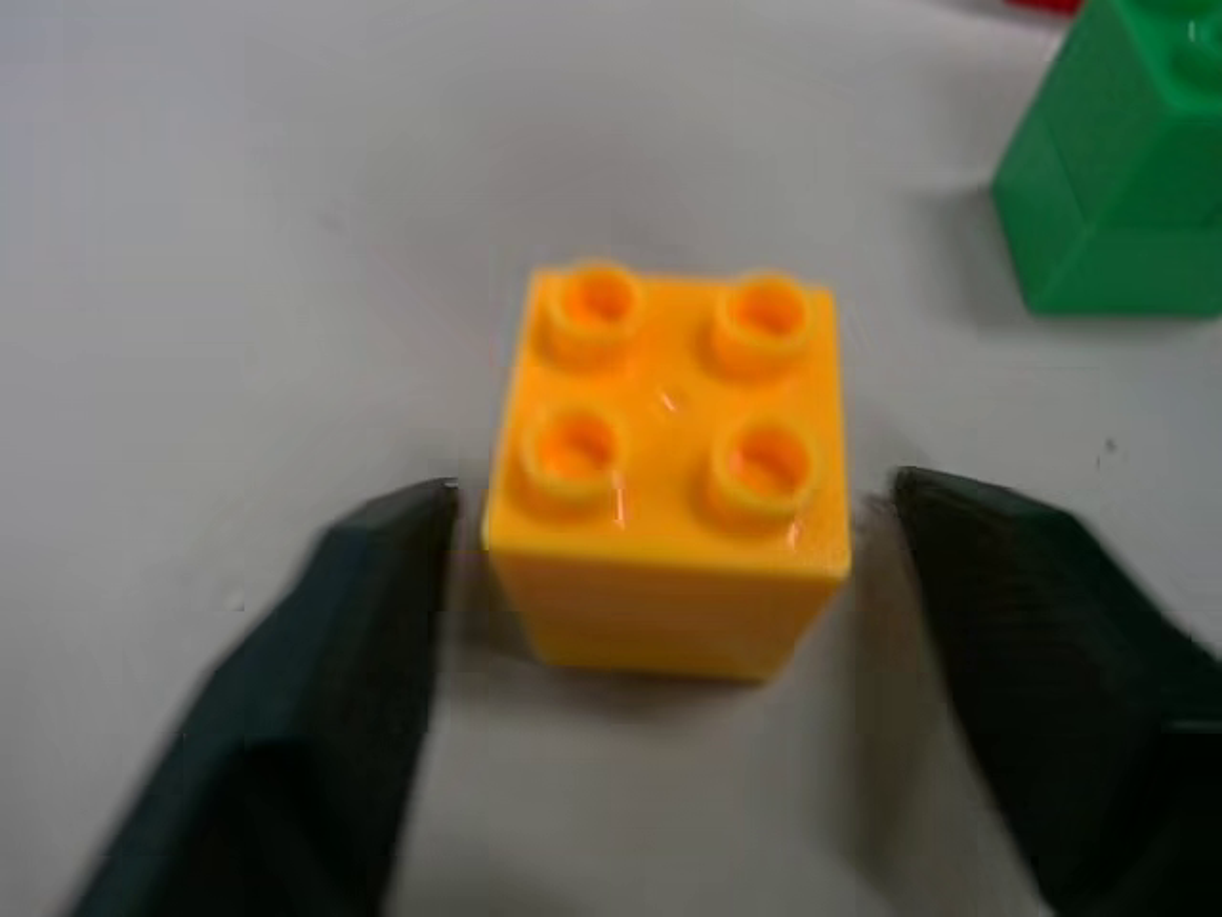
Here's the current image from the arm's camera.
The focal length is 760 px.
In reality, the yellow cube seen at (667, 501) is 1.3 inches wide.
In this image, the depth of the yellow cube seen at (667, 501) is roughly 2.8 inches.
